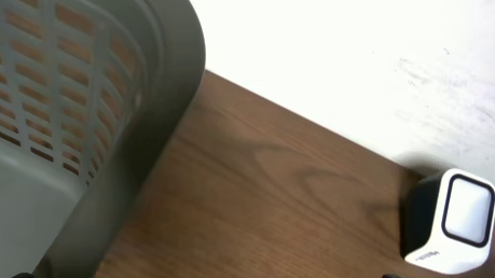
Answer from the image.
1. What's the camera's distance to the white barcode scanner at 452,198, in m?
Approximately 0.44 m.
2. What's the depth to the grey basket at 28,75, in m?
Its depth is about 0.25 m.
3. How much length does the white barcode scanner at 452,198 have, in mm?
Probably 140 mm.
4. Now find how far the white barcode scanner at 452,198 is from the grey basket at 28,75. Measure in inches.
I get 19 in.
